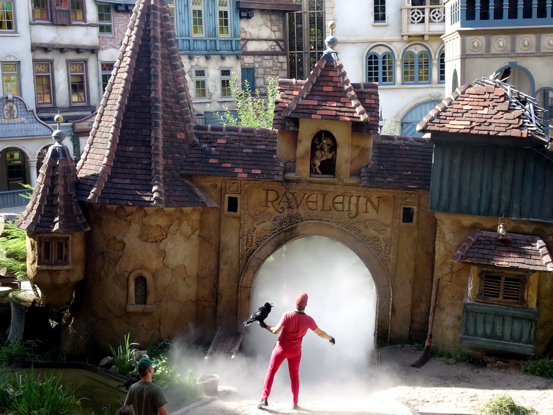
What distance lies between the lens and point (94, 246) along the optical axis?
1282cm

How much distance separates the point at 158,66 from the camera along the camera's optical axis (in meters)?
13.0

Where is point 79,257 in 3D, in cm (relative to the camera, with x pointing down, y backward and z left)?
(86, -1264, 339)

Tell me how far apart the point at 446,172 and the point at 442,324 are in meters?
2.56

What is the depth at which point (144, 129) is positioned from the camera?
1277 centimetres

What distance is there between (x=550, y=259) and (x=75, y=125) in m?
21.9

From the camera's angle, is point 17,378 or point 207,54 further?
point 207,54

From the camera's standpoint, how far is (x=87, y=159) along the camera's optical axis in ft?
42.7

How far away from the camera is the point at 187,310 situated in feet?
43.0

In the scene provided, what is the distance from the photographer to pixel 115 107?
12872 mm

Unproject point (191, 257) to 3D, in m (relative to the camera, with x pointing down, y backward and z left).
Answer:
(0.88, -13.01, 1.51)

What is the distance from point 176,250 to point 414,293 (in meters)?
4.19

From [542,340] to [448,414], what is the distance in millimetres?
2474

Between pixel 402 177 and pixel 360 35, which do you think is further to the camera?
pixel 360 35

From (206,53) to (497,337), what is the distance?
77.2 ft

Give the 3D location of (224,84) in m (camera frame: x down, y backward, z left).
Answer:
(-5.63, -33.48, 2.36)

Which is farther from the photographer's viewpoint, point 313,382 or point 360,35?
point 360,35

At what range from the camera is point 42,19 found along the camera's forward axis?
28.8 metres

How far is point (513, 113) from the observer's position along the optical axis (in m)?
11.6

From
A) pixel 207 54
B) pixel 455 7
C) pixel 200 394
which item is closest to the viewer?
pixel 200 394

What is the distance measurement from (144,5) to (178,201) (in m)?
3.71

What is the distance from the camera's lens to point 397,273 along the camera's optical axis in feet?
42.0

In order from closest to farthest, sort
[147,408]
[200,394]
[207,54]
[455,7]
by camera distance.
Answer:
[147,408] < [200,394] < [455,7] < [207,54]
